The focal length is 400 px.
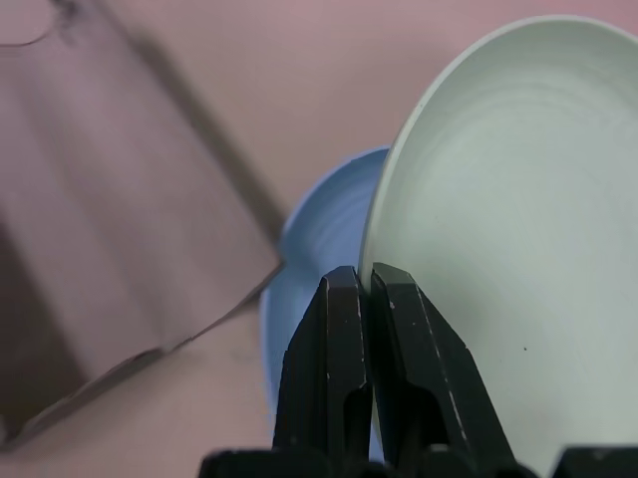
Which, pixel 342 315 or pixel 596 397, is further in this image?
pixel 596 397

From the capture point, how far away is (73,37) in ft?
0.60

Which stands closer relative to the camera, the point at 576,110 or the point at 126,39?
the point at 576,110

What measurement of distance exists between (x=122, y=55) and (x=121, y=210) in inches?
3.21

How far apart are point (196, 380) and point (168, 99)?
12.9 cm

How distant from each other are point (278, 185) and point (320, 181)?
2.1 centimetres

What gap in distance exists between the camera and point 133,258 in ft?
0.52

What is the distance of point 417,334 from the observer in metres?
0.07

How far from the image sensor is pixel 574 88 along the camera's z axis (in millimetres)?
142

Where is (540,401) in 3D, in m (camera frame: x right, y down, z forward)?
(0.076, 0.055, 0.131)

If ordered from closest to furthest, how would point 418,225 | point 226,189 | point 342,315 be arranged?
point 342,315, point 418,225, point 226,189

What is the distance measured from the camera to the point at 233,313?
0.16 metres

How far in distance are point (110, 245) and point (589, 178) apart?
18.9cm

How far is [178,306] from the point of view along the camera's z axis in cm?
15.7

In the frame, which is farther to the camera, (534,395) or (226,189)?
(226,189)

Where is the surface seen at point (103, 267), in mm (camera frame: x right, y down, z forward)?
(-83, 11, 153)

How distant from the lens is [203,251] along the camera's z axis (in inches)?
6.46

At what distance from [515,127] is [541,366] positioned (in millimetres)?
83

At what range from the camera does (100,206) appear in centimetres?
16.1

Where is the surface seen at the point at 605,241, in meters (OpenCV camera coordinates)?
(0.112, 0.001, 0.150)

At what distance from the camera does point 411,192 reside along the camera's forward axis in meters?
0.12

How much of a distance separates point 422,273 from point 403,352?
57 mm

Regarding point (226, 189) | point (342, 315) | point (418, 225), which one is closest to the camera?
point (342, 315)
